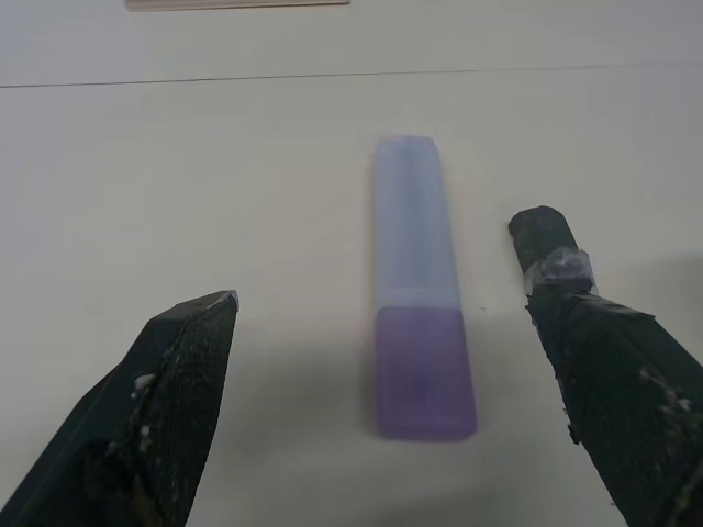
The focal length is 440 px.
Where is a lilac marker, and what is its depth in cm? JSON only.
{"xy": [425, 403], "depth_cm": 12.0}
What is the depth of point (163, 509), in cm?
6.3
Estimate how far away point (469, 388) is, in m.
0.125
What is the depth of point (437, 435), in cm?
11.8
